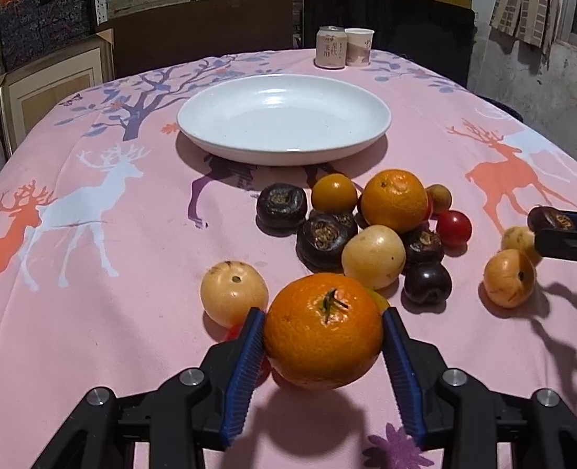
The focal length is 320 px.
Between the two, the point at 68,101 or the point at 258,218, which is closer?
the point at 258,218

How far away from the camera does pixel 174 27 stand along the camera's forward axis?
114.3cm

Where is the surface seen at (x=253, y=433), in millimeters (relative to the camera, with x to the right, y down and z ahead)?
(-20, 100, 140)

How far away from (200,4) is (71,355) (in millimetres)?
1459

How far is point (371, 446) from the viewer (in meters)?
0.13

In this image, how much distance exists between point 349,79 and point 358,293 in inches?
21.98

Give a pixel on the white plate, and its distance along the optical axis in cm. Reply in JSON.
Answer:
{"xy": [284, 125], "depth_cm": 38.4}

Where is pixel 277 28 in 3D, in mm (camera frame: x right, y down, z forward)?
(-72, -940, 1267)

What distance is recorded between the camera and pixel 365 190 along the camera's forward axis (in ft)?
0.71

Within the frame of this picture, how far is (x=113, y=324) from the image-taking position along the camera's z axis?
7.33 inches

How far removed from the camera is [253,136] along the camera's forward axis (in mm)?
363

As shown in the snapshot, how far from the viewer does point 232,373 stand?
0.266 feet

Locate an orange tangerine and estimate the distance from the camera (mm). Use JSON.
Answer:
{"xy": [324, 330], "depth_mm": 101}

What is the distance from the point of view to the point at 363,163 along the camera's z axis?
13.08 inches

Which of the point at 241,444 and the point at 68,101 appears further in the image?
the point at 68,101

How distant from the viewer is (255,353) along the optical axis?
0.10 meters

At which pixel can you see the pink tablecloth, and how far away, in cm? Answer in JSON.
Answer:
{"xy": [81, 322], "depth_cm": 18.6}

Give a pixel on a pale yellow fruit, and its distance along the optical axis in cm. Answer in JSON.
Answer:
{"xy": [234, 293], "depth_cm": 17.8}

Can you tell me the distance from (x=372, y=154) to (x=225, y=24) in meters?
1.26

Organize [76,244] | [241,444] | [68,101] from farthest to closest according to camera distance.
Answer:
[68,101], [76,244], [241,444]

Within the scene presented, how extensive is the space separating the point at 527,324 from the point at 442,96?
1.526ft
